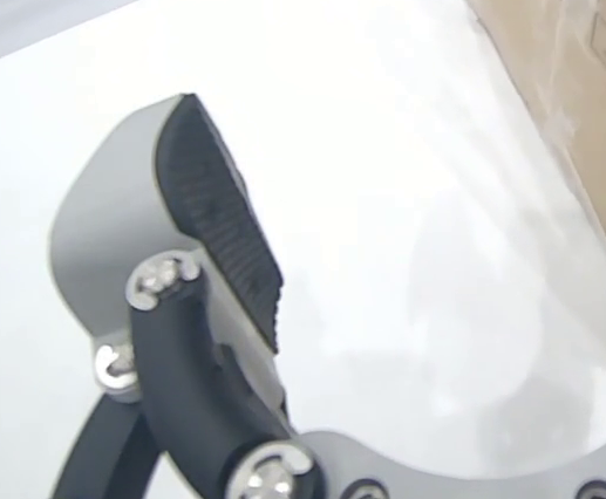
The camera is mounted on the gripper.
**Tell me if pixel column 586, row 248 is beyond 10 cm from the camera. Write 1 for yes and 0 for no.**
1

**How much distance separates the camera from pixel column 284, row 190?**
About 28.2 cm

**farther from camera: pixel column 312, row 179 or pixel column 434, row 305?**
Pixel column 312, row 179

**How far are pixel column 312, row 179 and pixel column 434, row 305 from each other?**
About 8.4 cm

